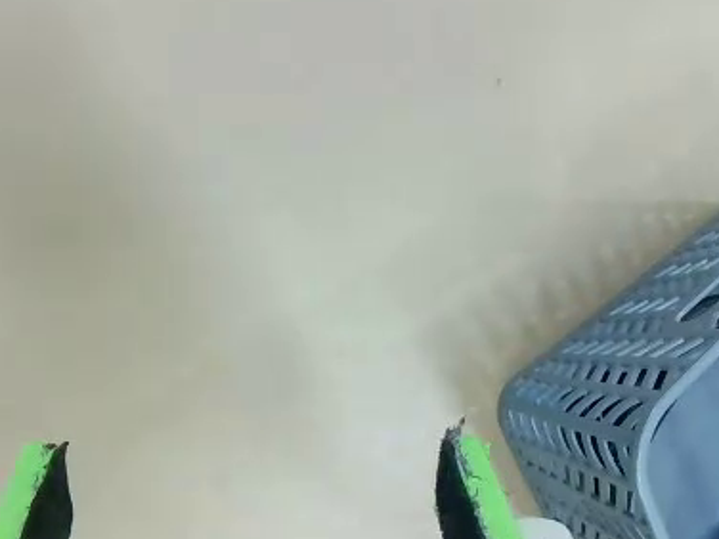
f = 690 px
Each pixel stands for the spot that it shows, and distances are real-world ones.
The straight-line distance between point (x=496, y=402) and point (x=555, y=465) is 5.9 cm.
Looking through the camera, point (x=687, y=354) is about 21.3 cm away.
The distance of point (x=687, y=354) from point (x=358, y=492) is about 15.6 cm.
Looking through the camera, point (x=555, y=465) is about 26.0 cm away.
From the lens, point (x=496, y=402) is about 31.5 cm away.
